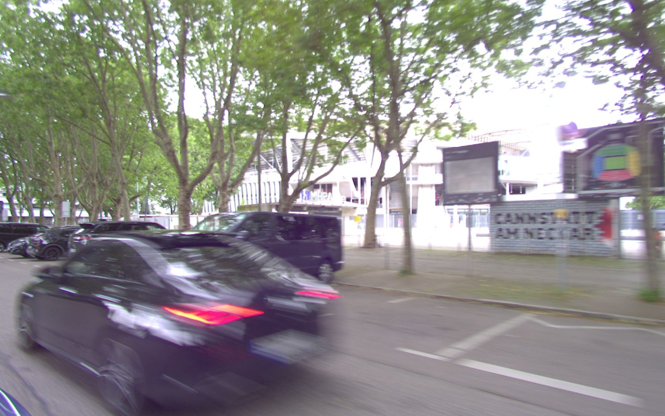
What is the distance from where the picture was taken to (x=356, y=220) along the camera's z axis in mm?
41650

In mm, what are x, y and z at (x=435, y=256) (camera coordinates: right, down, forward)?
(4549, 2090, 17432)

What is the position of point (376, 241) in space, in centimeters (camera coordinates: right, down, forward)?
(233, 175, 2093)

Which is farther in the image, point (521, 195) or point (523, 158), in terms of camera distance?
point (521, 195)

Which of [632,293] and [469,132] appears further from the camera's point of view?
[469,132]

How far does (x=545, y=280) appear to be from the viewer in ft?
33.5

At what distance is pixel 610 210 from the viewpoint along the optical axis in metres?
15.8

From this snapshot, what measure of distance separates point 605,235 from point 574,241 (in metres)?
1.14

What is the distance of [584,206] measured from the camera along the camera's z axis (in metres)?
16.4

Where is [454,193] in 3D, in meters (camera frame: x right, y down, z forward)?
(6.07, -0.71, 19.64)

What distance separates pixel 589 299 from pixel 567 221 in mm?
9818

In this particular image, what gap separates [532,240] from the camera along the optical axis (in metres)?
17.6

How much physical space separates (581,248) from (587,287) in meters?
8.12

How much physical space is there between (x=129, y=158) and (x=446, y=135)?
43.2m

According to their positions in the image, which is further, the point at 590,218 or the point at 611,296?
the point at 590,218

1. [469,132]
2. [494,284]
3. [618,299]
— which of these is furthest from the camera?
[469,132]

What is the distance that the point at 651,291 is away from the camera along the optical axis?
9.06m

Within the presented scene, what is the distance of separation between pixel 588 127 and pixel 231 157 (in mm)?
24531

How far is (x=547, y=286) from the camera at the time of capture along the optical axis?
9.63m

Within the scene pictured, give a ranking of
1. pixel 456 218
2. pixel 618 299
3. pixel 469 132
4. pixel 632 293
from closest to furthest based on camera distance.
pixel 618 299, pixel 632 293, pixel 469 132, pixel 456 218

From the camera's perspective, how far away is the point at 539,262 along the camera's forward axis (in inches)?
562

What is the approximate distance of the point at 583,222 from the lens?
48.7ft

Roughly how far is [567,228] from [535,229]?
1.26 m
